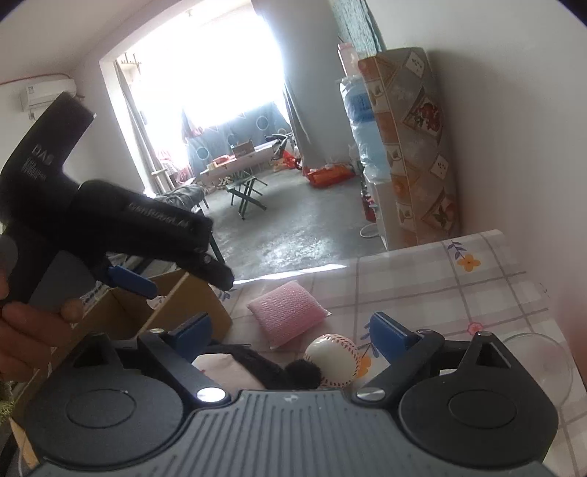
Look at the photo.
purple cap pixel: No purple cap visible.
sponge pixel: (288, 313)
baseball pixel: (332, 360)
